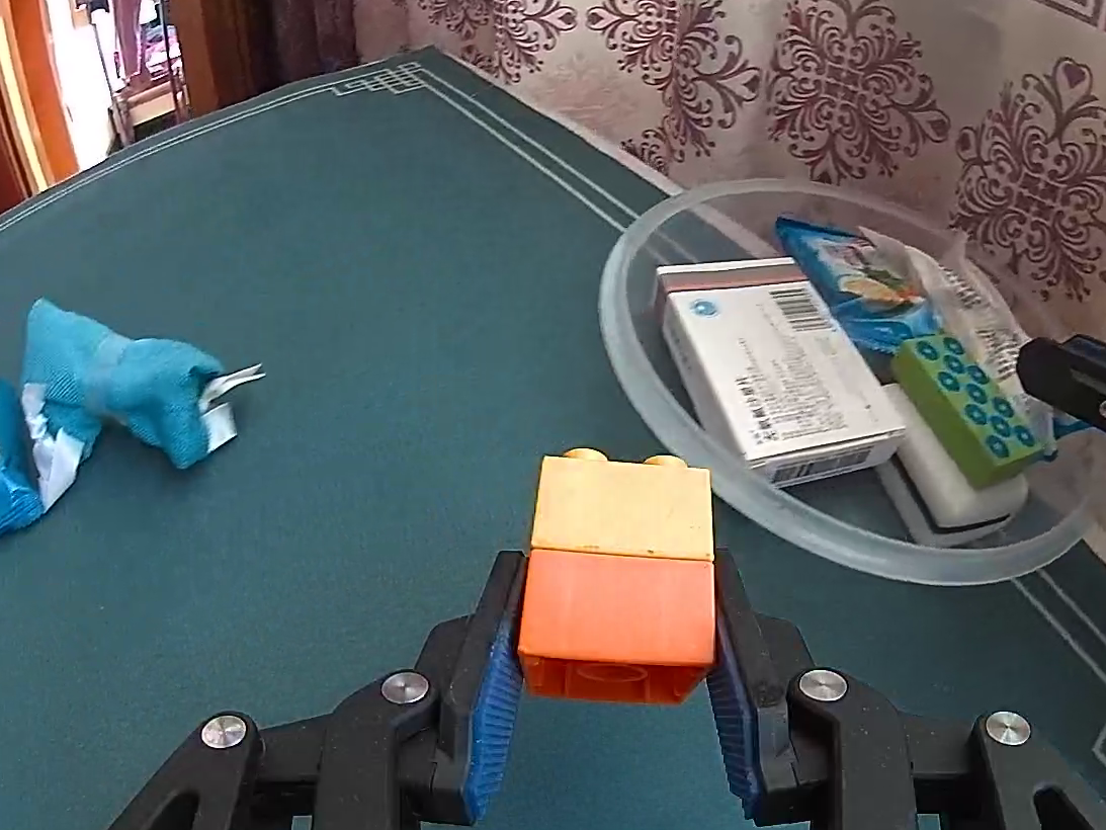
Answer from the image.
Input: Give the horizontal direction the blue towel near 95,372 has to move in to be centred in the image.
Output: right
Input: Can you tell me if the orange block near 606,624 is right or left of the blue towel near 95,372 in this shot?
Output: right
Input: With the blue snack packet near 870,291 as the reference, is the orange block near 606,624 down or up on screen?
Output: down
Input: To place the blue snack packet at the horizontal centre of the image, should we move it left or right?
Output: left
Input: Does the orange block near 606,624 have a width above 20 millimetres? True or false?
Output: True.
